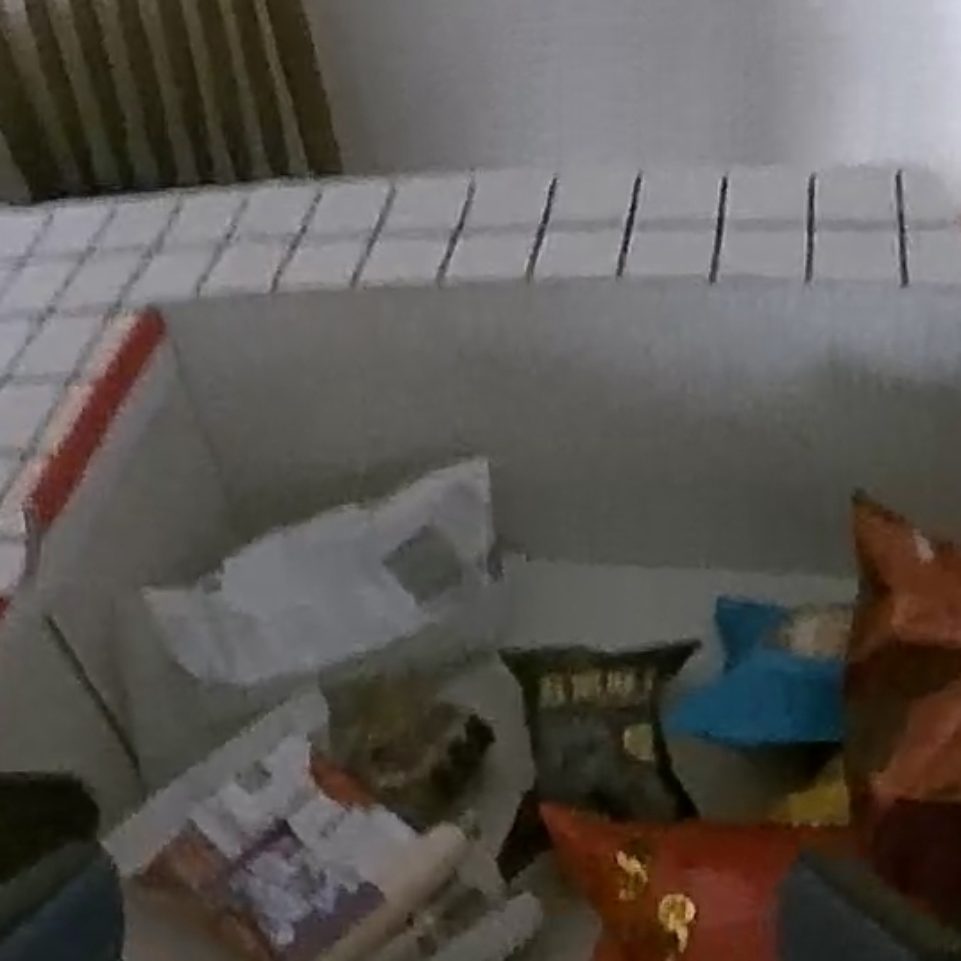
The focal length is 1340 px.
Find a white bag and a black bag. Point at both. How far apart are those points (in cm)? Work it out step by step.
White bag: pixel (342, 575), depth ≈ 40.0 cm
Black bag: pixel (602, 727), depth ≈ 34.8 cm
Gap across the image ≈ 8.3 cm
Depth gap = 40.0 - 34.8 = 5.2 cm
Total distance = sqrt(gap across the image^2 + depth gap^2) = sqrt(8.3^2 + 5.2^2) = 9.8 cm
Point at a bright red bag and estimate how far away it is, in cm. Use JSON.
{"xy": [673, 951], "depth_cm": 26.2}
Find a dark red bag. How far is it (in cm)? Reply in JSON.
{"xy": [951, 700], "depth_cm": 25.5}
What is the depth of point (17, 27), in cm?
126.9
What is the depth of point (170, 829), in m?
0.358
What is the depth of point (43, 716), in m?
0.346
